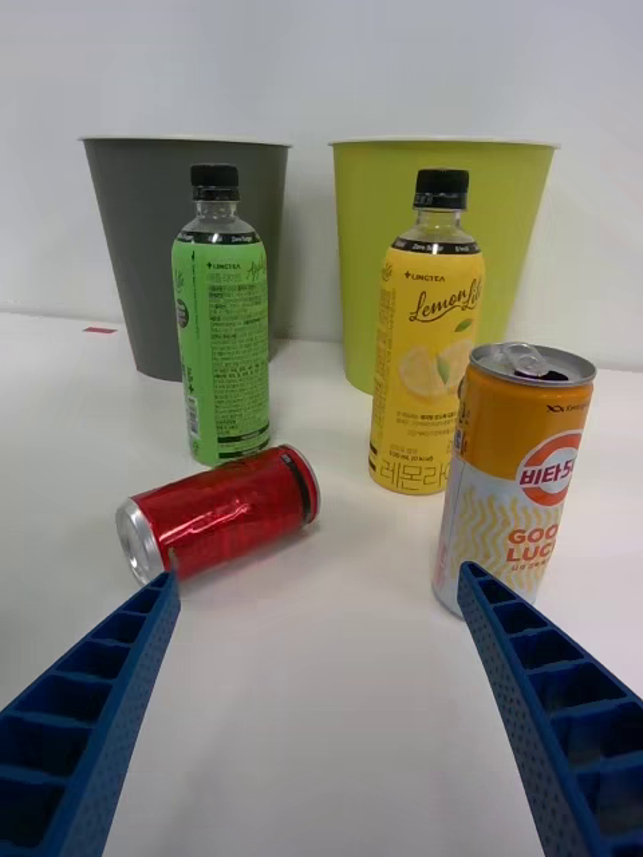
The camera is 206 mm above the work surface.
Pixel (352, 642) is 0 mm above the work surface.
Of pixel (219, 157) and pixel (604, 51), pixel (604, 51) is higher.
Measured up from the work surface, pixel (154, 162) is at 207 mm.
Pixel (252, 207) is 171 mm above the work surface.
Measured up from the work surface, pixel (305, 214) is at 155 mm.
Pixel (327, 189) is 183 mm above the work surface.
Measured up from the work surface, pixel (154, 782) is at 0 mm.
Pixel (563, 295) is 82 mm above the work surface.
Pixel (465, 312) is 130 mm above the work surface.
